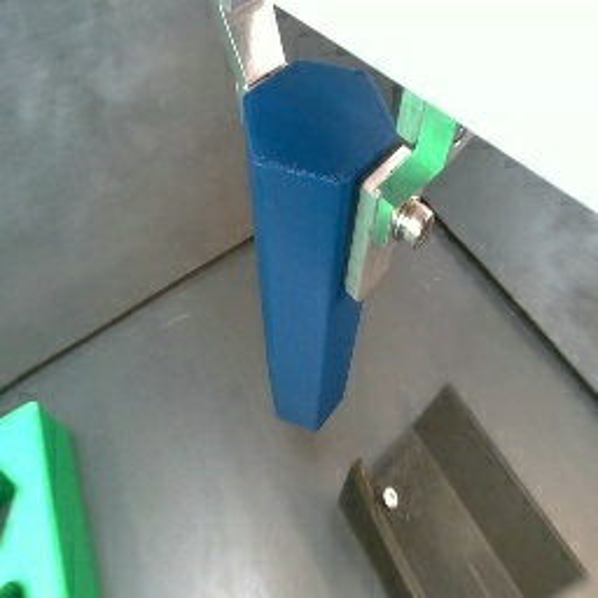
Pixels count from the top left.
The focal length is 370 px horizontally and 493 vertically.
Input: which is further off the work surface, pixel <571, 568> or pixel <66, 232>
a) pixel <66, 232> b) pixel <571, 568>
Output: a
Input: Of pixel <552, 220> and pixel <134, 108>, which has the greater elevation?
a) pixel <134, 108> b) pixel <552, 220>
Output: a
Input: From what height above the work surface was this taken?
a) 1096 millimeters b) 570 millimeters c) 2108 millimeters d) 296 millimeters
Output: d
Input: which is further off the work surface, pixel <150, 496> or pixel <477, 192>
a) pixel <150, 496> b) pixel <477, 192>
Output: b
